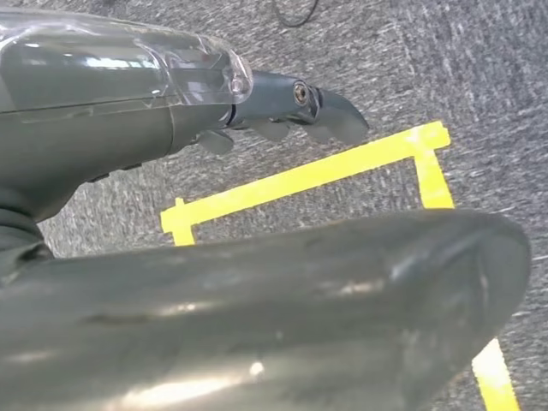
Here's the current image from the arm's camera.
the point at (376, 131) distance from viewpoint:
47.8 centimetres.
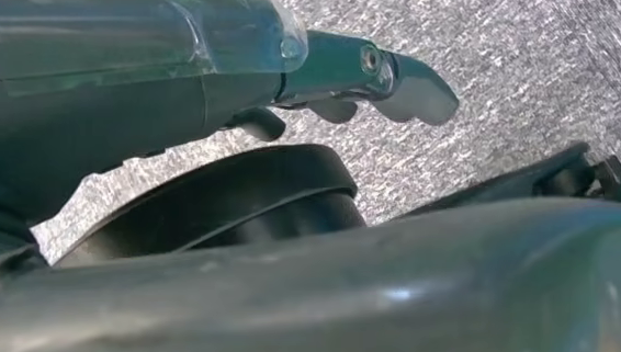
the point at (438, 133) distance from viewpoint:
47.3 centimetres.
